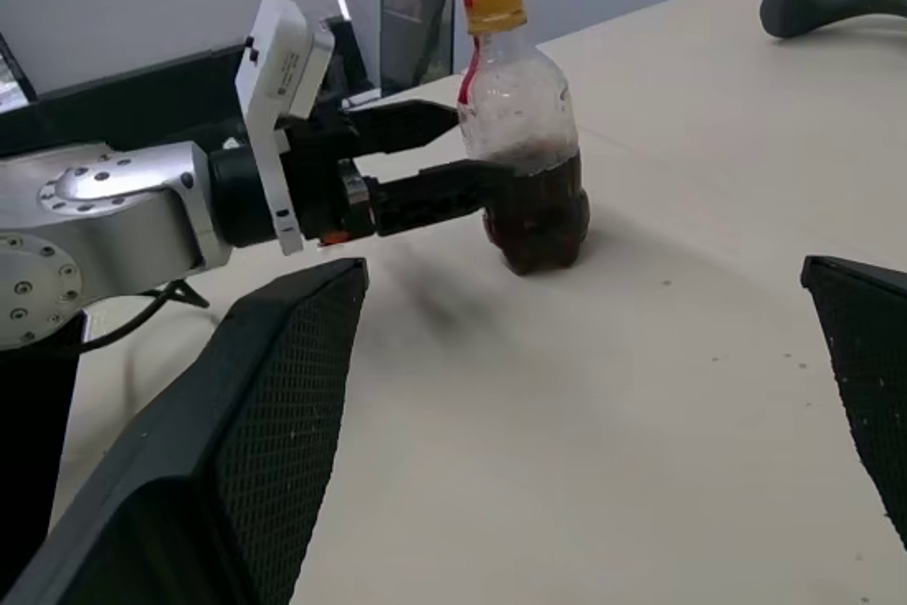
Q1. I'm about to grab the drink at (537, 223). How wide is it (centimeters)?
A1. Somewhere near 5.9 cm.

